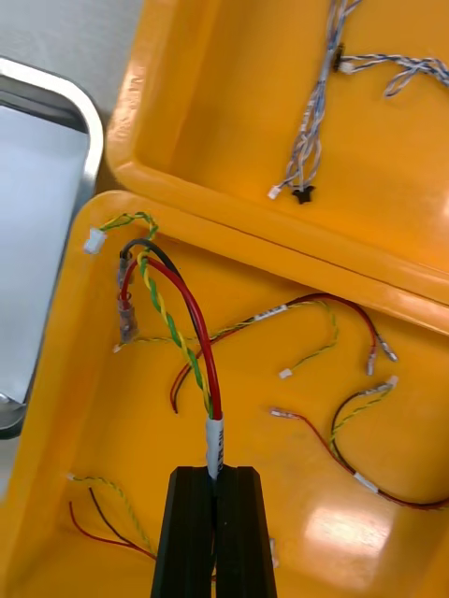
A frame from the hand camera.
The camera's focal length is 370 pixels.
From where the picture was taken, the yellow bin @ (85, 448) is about 30 cm away.
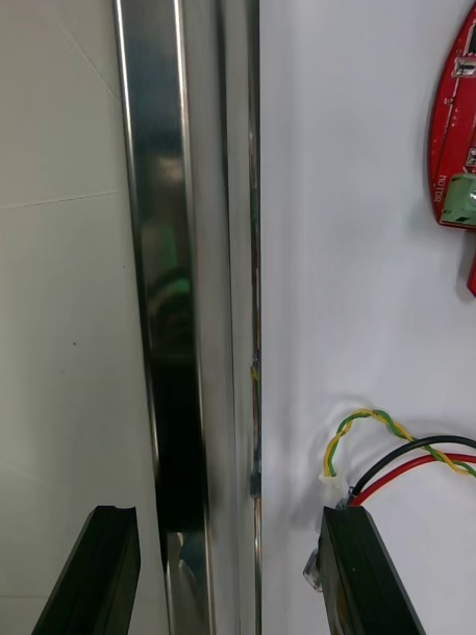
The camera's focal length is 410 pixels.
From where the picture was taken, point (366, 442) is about 12 cm away.
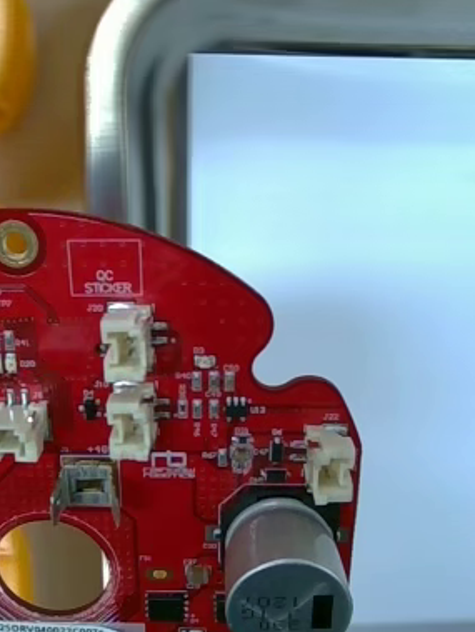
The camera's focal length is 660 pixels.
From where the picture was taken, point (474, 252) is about 22 cm away.
